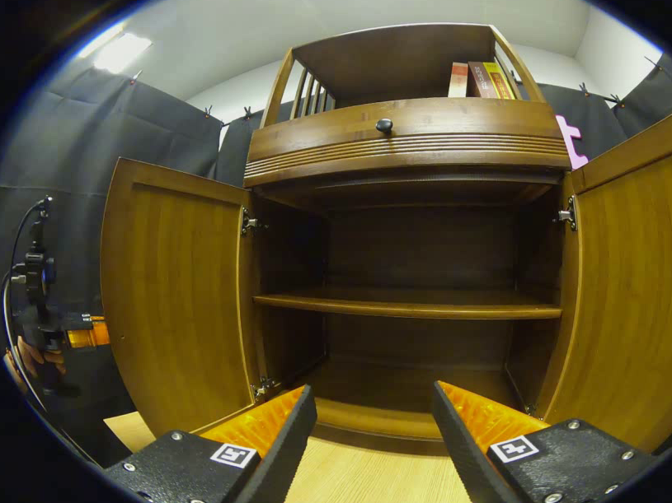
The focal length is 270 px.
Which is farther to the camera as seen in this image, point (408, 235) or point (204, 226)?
point (408, 235)

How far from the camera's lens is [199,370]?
36.4 centimetres

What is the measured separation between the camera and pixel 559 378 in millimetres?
230

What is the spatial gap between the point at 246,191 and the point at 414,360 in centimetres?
71.0

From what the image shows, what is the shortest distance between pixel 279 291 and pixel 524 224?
0.618m

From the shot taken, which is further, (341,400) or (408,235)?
(408,235)

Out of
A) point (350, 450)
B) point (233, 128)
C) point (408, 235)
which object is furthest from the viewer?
point (233, 128)

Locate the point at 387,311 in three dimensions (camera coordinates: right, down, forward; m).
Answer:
(0.079, 0.104, 0.388)

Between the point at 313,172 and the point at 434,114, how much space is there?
0.737 feet

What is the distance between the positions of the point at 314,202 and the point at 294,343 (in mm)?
416

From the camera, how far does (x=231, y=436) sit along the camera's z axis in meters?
0.082

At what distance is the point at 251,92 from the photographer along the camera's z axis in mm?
1253

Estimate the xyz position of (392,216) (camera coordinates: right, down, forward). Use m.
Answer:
(0.166, -0.119, 0.771)

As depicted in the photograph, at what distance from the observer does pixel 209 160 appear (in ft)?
3.716

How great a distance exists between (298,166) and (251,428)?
424 mm

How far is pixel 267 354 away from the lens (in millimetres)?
543

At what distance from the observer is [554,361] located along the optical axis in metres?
0.263

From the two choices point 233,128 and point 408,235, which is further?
point 233,128

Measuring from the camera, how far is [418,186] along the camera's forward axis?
413mm

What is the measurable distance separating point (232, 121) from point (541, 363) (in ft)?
5.392

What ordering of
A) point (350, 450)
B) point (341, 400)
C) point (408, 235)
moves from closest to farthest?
1. point (350, 450)
2. point (341, 400)
3. point (408, 235)

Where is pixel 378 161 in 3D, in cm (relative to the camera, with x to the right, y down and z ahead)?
(6.2, -15.5, 37.4)

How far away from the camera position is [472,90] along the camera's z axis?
1.554 ft
